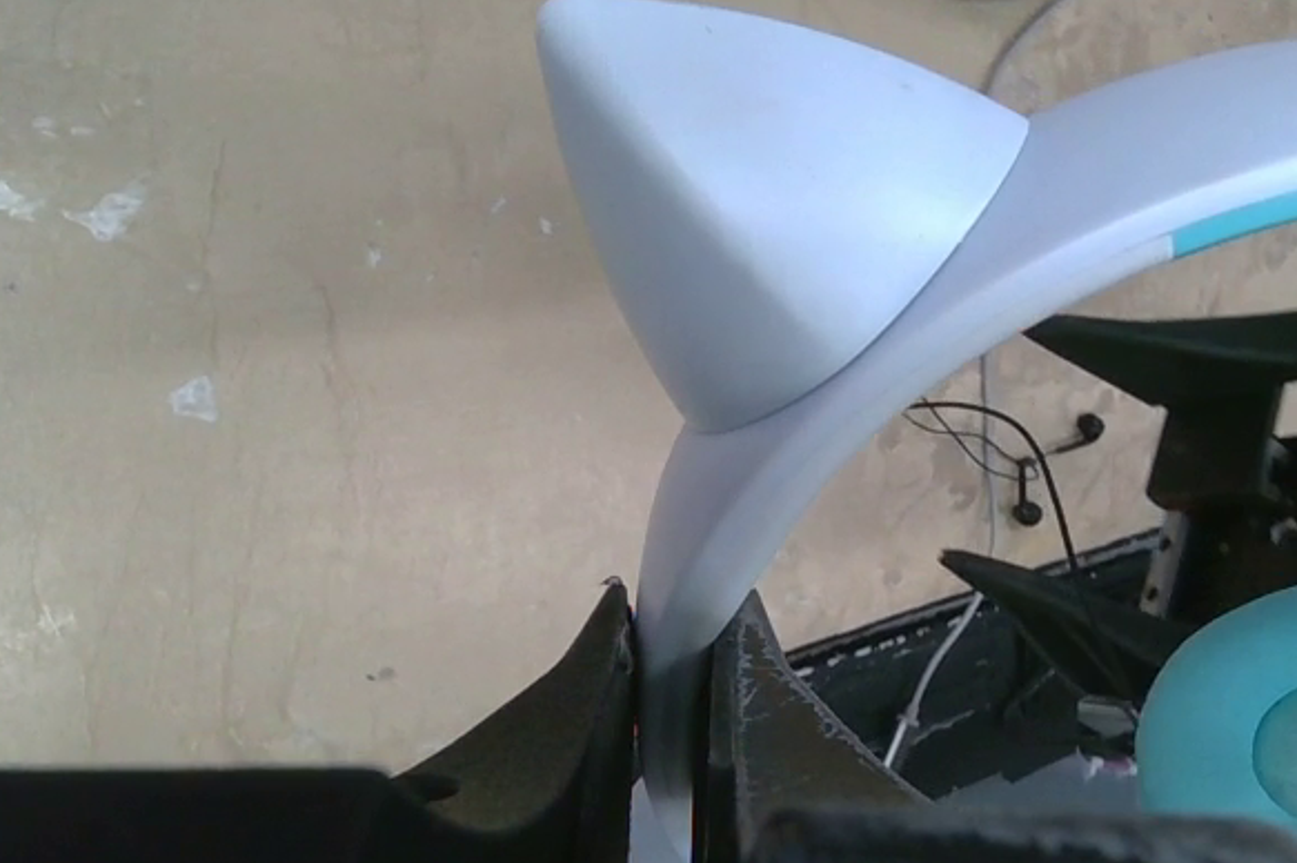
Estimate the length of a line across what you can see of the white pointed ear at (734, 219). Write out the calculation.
Real size ≈ 4.3 cm
Opposite edges: (674, 400), (798, 28)
Apparent size = √((798 - 674)² + (400 - 28)²) = 392 px
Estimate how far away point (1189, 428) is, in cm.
36.3
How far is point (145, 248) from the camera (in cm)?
33.8
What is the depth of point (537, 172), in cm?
40.1
